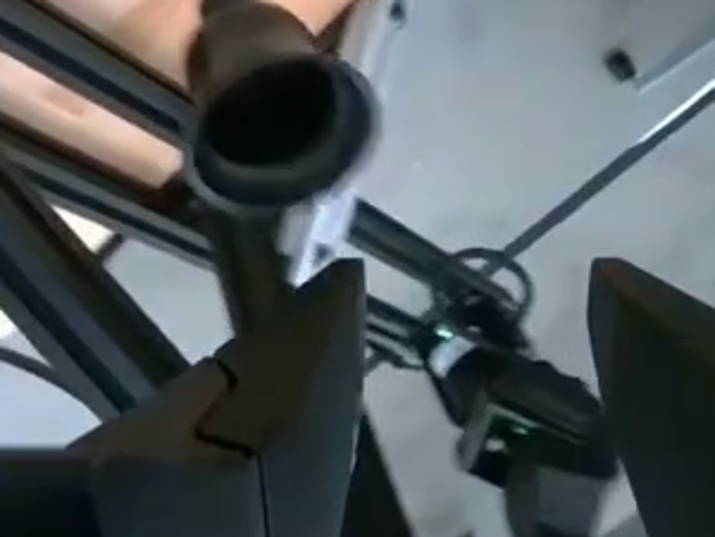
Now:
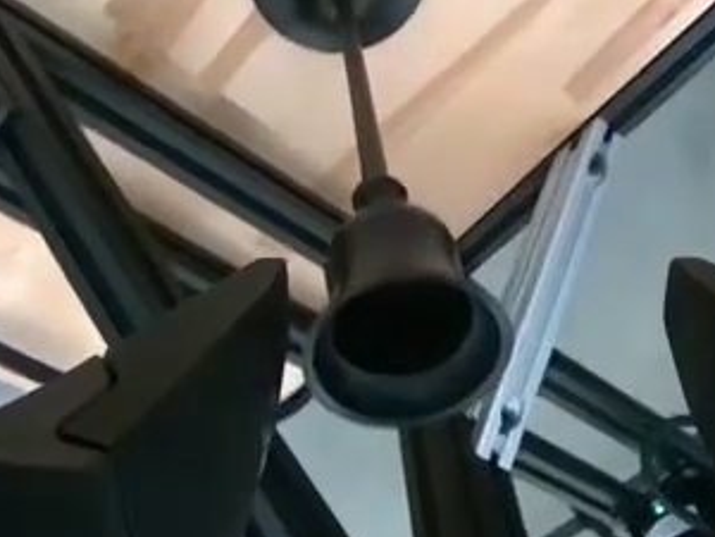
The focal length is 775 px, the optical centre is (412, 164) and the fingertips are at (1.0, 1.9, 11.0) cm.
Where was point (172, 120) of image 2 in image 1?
out of view
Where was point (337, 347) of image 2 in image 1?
[209, 141]
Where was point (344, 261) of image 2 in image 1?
[203, 63]
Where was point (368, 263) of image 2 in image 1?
[229, 59]
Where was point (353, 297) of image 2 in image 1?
[223, 91]
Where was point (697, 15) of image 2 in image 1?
out of view
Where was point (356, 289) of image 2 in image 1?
[223, 84]
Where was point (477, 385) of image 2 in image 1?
[343, 169]
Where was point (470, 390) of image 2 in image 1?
[338, 173]
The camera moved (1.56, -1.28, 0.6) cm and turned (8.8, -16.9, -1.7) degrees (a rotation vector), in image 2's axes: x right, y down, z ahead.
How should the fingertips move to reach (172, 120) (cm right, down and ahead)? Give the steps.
Same point in image 1: out of view, so can't triangulate
Depth by eye ≈ 27.3 cm
Right of the camera = (x − centre x) × depth ÷ focal length = (172 − 412) × 27.3 ÷ 775 = -8.5 cm
Down from the camera = (y − centre y) × depth ÷ focal length = (120 − 164) × 27.3 ÷ 775 = -1.5 cm
From the fingertips = (right, down, depth) − fingertips = (-8.5, -1.5, 27.3) − (1.0, 1.9, 11.0) = (-9.5, -3.4, 16.3) cm
If I closed now, would that point be between the fingertips? no
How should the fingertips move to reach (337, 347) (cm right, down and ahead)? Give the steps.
Same point in image 1: (209, 141)
Lens distortion: small
Without the rotation = (209, 141) rotated by (-8.8, 16.9, 1.7) degrees = (441, 258)
Parallax in x = 441 − 337 = 104 px
Pixels from centre = 441 − 412 = 29 px
Depth = (focal length × move right − pixels from centre × move ahead) ÷ parallax = (775 × 1.56 − 29 × 0.6) ÷ 104 = (1209 − 17.4) ÷ 104 = 1191.6 ÷ 104 = 11.5 cm
Right of the camera = (x − centre x) × depth ÷ focal length = (337 − 412) × 11.5 ÷ 775 = -1.1 cm
Down from the camera = (y − centre y) × depth ÷ focal length = (347 − 164) × 11.5 ÷ 775 = 2.7 cm
From the fingertips = (right, down, depth) − fingertips = (-1.1, 2.7, 11.5) − (1.0, 1.9, 11.0) = (-2.1, 0.8, 0.5) cm
If I closed now, would that point be between the fingertips? maybe
